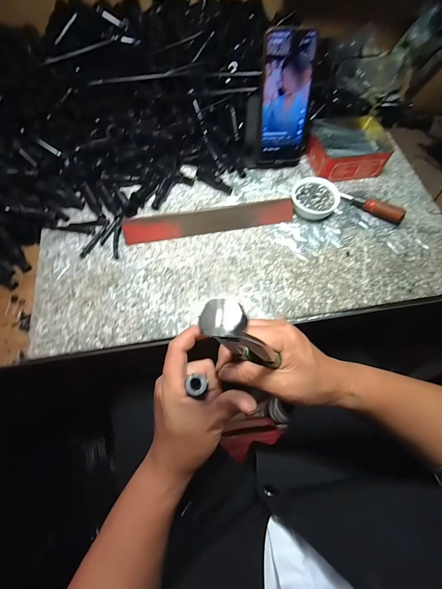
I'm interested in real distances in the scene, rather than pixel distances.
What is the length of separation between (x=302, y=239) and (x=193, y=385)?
297 millimetres

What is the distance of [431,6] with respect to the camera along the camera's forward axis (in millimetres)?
538

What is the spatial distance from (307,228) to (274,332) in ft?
0.841

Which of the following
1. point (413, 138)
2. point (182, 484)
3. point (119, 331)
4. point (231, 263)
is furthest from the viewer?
point (413, 138)

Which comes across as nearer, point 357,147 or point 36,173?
point 36,173

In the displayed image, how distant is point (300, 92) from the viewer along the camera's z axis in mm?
424

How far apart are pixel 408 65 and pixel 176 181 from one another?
554 mm

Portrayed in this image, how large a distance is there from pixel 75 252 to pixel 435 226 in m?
0.568

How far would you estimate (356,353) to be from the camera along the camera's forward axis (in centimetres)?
87.3

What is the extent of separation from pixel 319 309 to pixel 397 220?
0.212 m

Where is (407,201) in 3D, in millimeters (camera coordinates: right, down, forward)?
(323, -161, 482)

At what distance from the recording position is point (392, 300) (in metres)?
0.393

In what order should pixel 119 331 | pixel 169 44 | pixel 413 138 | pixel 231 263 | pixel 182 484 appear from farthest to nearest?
pixel 413 138 → pixel 169 44 → pixel 231 263 → pixel 119 331 → pixel 182 484

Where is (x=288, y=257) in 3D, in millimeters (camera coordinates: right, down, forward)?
(102, -55, 418)

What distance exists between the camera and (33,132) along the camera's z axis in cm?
46.5

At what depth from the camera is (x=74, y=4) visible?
0.485 meters

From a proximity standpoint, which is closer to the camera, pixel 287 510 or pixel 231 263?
pixel 287 510

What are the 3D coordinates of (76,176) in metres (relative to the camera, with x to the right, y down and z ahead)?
(-0.239, -0.195, 0.459)

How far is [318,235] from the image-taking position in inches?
17.20

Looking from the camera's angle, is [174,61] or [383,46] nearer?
[174,61]

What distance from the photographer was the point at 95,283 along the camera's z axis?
38.8 cm

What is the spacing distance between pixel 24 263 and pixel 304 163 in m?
0.502

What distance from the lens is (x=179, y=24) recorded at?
0.508 metres
